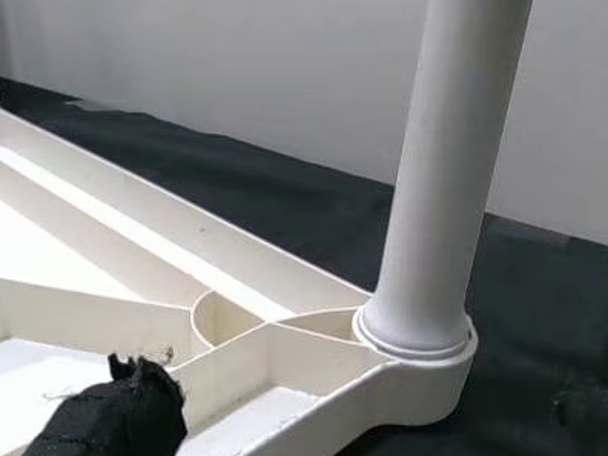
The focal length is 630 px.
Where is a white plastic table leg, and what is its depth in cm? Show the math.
Position in the image: (415, 320)
Endpoints: (404, 143), (493, 163)
Span in the image = sqrt((493 - 404)**2 + (163 - 143)**2) = 91 px
Physical span ~ 3.7 cm
Distance from the camera = focal length * physical span / span in the image = 630 * 3.7 / 91 = 25.6 cm
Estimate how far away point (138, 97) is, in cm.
71.6
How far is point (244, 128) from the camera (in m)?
0.655
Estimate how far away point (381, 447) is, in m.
0.272
